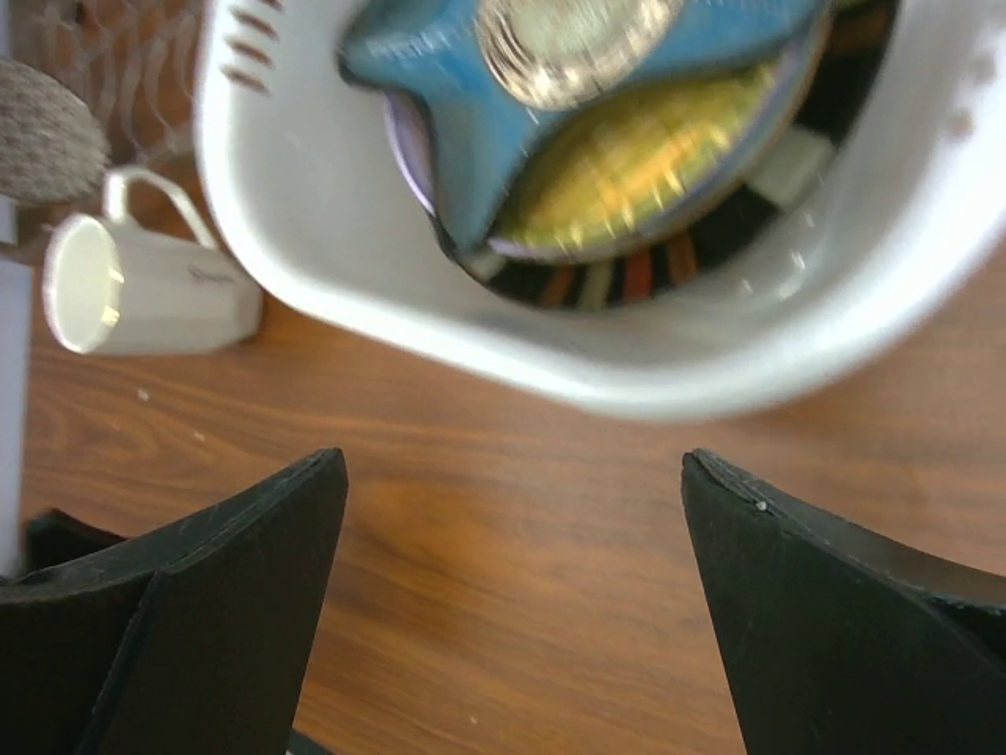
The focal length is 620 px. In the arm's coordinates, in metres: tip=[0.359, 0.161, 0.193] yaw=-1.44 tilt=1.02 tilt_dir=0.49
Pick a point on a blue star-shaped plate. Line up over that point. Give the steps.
Blue star-shaped plate: pixel (497, 71)
Going straight down, the gripper lands at: (696, 439)
Gap right in the picture ≈ -0.053 m
Gap up in the picture ≈ 0.153 m
Picture right, in the arm's axes = (cos(yaw), sin(yaw)) = (cos(-1.44), sin(-1.44)) = (0.130, -0.991)
Picture up, in the arm's axes = (-sin(yaw), cos(yaw)) = (0.991, 0.130)
Move = gap right * picture right + gap up * picture up = -0.053 * (0.130, -0.991) + 0.153 * (0.991, 0.130) = (0.145, 0.072) m
New position = tip + move = (0.359, 0.161) + (0.145, 0.072) = (0.504, 0.233) m
Distance to move = sqrt(0.145^2 + 0.072^2) = 0.162 m
Lined up to begin with (within 0.02 m)? 0.162 >= 0.02, so no
